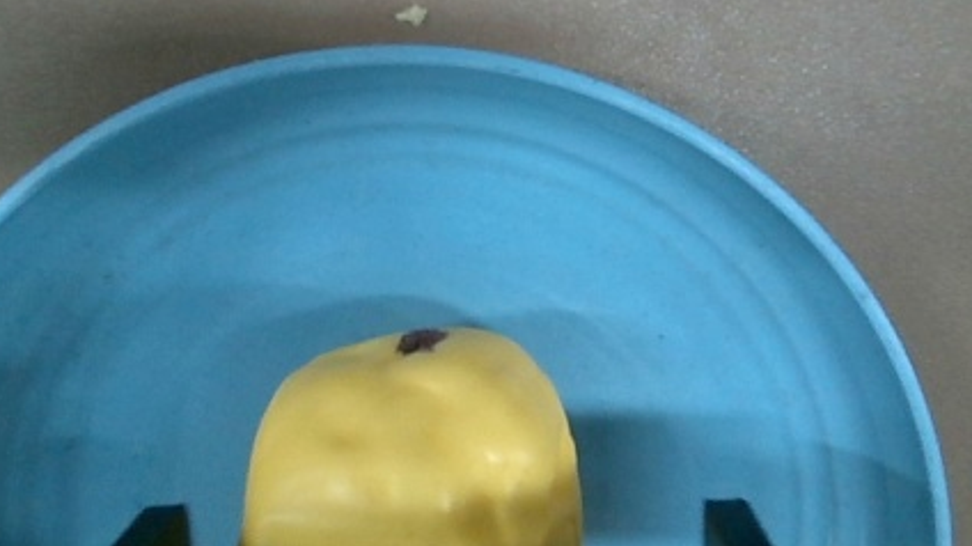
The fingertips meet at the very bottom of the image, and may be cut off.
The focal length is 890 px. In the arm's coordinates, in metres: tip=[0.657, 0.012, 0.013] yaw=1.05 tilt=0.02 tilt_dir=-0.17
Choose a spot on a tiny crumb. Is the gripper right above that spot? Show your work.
Tiny crumb: at (413, 14)
Spot straight below the gripper: (449, 524)
Gap right in the image ≈ -0.005 m
Gap up in the image ≈ 0.093 m
Image right, in the arm's axes = (cos(yaw), sin(yaw)) = (cos(1.05), sin(1.05)) = (0.498, 0.867)
Image up, in the arm's axes = (-sin(yaw), cos(yaw)) = (-0.867, 0.498)
Move = gap right × image right + gap up × image up = -0.005 × (0.498, 0.867) + 0.093 × (-0.867, 0.498) = (-0.083, 0.042) m
Target = tip + move = (0.657, 0.012) + (-0.083, 0.042) = (0.574, 0.054) m
Distance to move = √((-0.083)² + 0.042²) = 0.093 m
Lined up (within 0.02 m)? 0.093 ≥ 0.02, so no
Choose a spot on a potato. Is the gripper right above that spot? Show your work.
Potato: at (406, 542)
Spot straight below the gripper: (449, 524)
Gap right in the image ≈ -0.004 m
Gap up in the image ≈ 0.016 m, ignoring height (the point only appears below the landing spot because of the viewpoint)
Image right, in the arm's axes = (cos(yaw), sin(yaw)) = (cos(1.05), sin(1.05)) = (0.498, 0.867)
Image up, in the arm's axes = (-sin(yaw), cos(yaw)) = (-0.867, 0.498)
Move = gap right × image right + gap up × image up = -0.004 × (0.498, 0.867) + 0.016 × (-0.867, 0.498) = (-0.016, 0.004) m
Target = tip + move = (0.657, 0.012) + (-0.016, 0.004) = (0.641, 0.016) m
Distance to move = √((-0.016)² + 0.004²) = 0.016 m
Lined up (within 0.02 m)? 0.016 < 0.02, so yes
